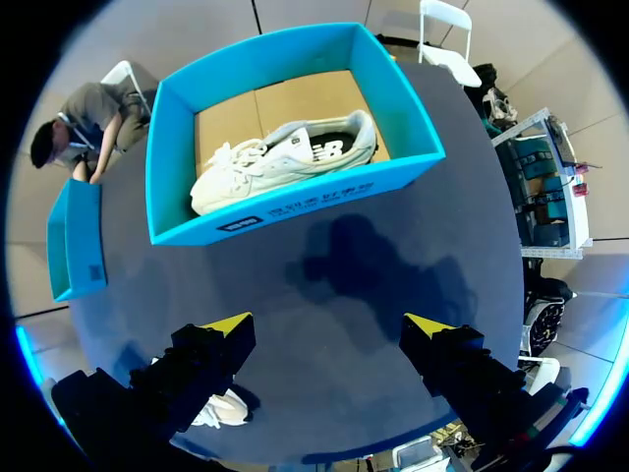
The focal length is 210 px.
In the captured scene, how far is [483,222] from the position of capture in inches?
13.72

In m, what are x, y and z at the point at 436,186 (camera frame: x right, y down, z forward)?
(0.206, -0.105, 0.344)

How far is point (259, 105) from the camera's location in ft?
1.075

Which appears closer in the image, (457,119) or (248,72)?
(248,72)

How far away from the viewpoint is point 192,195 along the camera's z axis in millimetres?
262

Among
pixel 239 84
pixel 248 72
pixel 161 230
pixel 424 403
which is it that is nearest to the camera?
pixel 161 230

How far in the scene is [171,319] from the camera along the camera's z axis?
31.7 centimetres

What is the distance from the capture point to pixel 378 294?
0.335 meters

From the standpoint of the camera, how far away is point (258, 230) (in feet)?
1.079

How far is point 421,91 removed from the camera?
0.351 m

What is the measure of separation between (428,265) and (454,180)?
0.180 meters

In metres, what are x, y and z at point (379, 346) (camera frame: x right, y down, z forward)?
(0.094, 0.190, 0.334)

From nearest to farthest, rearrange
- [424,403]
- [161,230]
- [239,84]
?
[161,230] < [239,84] < [424,403]

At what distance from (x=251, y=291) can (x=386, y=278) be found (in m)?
0.231

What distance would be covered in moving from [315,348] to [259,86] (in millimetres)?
523

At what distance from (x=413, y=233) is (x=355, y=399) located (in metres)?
0.349

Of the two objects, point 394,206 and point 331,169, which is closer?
point 331,169

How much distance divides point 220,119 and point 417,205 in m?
0.418

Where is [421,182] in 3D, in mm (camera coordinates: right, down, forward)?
(170, -109, 342)

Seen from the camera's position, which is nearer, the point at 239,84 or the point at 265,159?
the point at 265,159

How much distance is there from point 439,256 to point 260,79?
1.606 feet

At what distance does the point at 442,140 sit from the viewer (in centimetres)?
34.9

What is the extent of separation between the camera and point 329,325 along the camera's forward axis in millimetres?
331
